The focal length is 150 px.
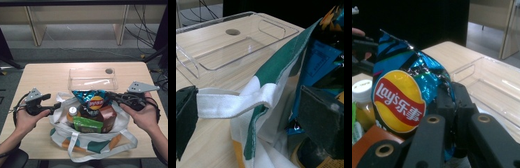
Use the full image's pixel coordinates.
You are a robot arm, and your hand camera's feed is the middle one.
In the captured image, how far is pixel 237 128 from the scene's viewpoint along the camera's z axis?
0.188m

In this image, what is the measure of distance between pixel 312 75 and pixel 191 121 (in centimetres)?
15.0

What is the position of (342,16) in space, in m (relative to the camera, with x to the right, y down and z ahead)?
(0.077, -0.064, 0.157)

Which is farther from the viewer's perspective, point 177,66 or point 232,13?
point 232,13

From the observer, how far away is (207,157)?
0.196 metres

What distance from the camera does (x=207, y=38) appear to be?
1.412 ft

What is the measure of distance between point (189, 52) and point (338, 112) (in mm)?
374

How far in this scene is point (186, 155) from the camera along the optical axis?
0.191 meters

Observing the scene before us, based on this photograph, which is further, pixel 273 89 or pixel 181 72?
pixel 181 72

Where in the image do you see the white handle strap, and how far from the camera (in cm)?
[231,103], 10.3 cm

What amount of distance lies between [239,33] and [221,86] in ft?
0.857

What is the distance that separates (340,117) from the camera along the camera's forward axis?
0.068 m

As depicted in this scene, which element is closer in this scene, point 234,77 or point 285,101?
point 285,101

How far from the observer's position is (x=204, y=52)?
377 millimetres

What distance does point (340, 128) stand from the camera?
6.9cm

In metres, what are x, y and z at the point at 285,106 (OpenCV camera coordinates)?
(0.041, 0.037, 0.258)

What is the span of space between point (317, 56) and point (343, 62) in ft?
0.092

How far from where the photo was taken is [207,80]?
259mm
